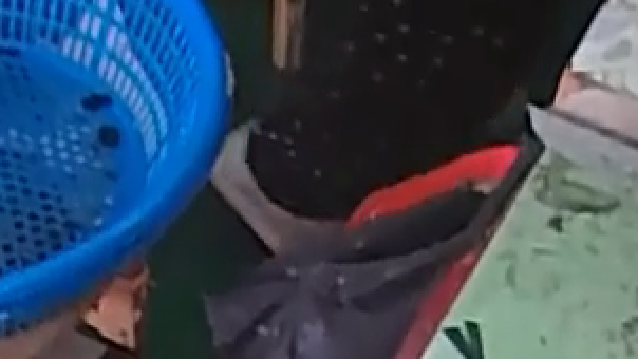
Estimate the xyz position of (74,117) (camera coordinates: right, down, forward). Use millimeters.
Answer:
(-239, -61, 1285)

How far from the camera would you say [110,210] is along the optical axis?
1203 millimetres

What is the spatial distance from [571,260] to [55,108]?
2.049ft

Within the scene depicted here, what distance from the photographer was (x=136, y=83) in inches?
50.57

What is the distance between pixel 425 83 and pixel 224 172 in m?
0.29

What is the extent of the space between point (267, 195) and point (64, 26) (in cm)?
41.6

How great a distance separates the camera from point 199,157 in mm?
1210

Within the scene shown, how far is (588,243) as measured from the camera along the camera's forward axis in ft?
2.76

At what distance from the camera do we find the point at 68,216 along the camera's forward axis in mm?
1173

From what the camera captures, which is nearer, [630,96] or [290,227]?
[630,96]

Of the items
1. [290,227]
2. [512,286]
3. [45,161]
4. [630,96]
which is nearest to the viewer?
[512,286]

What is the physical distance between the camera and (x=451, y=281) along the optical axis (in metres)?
0.83

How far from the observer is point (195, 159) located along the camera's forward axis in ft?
3.98

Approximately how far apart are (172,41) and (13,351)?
1.052ft

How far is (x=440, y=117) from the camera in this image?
162.6cm

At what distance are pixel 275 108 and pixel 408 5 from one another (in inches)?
12.99

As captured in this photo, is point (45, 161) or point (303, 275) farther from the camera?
point (45, 161)

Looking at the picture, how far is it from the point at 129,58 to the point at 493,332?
62.3 cm

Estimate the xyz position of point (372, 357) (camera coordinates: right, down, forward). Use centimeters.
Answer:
(3.7, 12.2, 90.9)

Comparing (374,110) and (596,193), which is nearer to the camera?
(596,193)

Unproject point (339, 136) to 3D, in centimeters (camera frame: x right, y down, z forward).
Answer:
(2.4, -5.3, 164.0)

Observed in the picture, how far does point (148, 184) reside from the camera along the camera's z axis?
1231mm

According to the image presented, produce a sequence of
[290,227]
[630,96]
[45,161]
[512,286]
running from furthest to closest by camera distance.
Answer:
1. [290,227]
2. [45,161]
3. [630,96]
4. [512,286]
